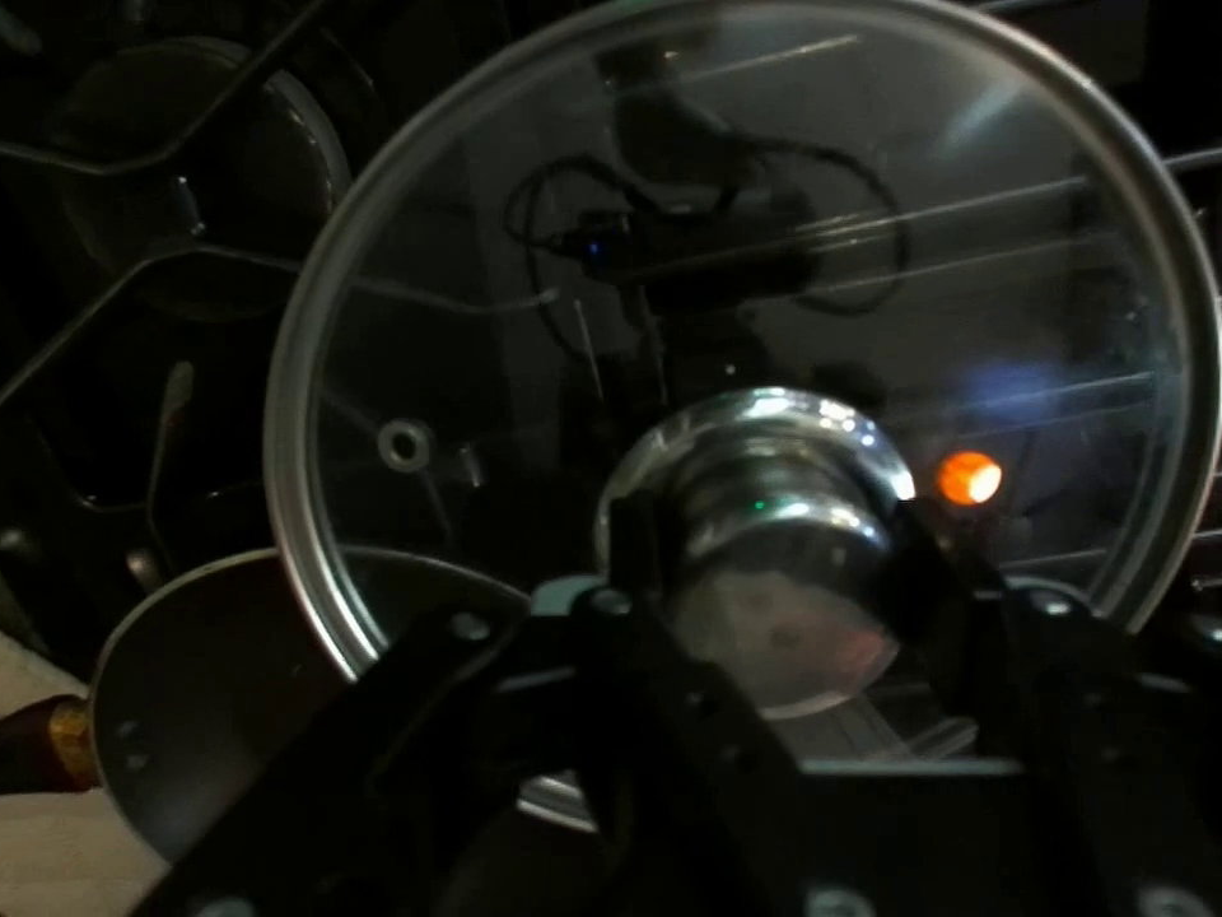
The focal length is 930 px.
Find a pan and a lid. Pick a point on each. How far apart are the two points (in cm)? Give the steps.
Pan: pixel (215, 673), depth ≈ 34.8 cm
Lid: pixel (933, 195), depth ≈ 19.0 cm
Gap in the image plane ≈ 24.9 cm
Depth gap = 34.8 - 19.0 = 15.8 cm
Straight-line distance = sqrt(gap in the image plane^2 + depth gap^2) = sqrt(24.9^2 + 15.8^2) = 29.5 cm
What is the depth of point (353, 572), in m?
0.208
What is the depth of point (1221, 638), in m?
0.116
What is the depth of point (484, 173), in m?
0.180
